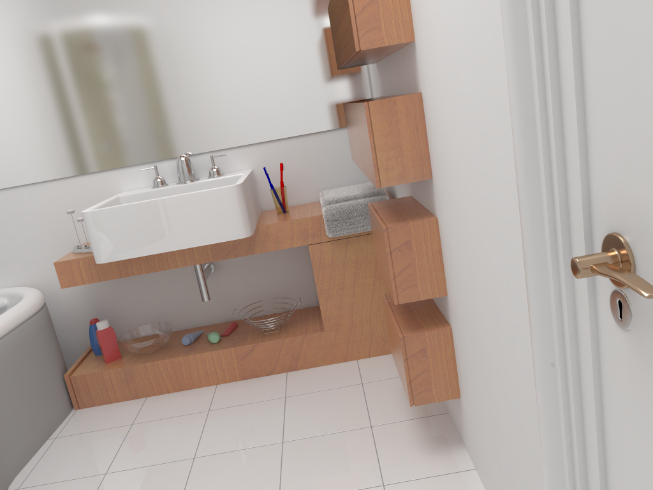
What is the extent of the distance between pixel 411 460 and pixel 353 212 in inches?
40.8

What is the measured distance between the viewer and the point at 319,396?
2373 mm

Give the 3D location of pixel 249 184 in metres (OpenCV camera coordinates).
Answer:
(-0.34, -0.27, 2.51)

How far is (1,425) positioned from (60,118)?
138 centimetres

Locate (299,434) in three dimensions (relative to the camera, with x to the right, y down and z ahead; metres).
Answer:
(-0.10, 0.71, 2.12)

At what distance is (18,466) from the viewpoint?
2202 mm

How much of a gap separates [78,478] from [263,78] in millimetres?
1850

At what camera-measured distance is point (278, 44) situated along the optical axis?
8.60 ft

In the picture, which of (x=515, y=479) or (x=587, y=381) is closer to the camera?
(x=587, y=381)

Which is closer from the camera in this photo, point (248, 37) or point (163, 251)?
point (163, 251)

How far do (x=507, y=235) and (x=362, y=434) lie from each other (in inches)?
49.0

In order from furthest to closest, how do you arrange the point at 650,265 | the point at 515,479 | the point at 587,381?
1. the point at 515,479
2. the point at 587,381
3. the point at 650,265

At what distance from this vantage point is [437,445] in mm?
1915

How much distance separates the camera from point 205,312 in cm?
293

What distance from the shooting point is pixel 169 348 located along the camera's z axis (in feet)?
8.94

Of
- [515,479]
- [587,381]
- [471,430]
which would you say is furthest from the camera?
[471,430]

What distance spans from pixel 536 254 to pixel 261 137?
6.85 ft

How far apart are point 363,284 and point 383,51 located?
1.12 metres

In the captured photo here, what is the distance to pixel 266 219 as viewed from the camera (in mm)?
2592

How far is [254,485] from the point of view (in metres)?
1.88

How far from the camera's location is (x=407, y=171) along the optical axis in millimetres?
1622

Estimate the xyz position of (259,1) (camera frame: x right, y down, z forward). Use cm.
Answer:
(-31, -111, 257)

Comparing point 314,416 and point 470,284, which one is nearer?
point 470,284
